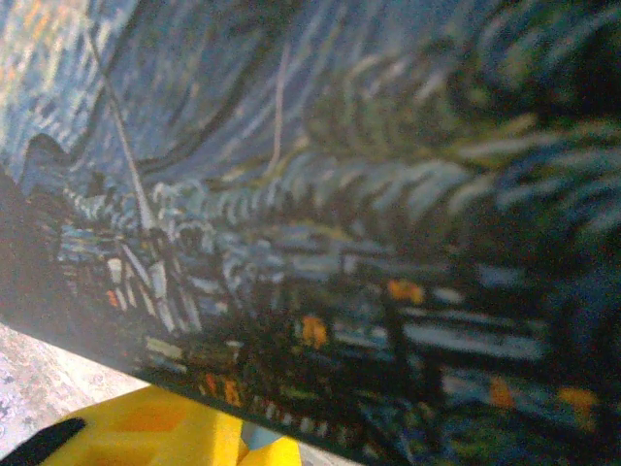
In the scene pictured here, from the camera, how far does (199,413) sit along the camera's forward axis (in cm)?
6.7

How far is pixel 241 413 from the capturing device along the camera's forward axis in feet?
0.22

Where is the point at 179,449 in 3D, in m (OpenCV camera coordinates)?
(-0.020, 0.033, 0.057)

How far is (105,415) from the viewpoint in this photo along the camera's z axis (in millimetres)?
66

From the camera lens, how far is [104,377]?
27.9 cm

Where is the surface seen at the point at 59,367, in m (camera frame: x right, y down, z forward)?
(-0.227, 0.121, 0.336)

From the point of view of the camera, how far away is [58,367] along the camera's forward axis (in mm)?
338

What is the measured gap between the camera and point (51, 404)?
0.39m

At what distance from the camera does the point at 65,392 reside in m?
0.35

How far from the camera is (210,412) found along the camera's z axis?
67mm

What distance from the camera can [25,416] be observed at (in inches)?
19.85
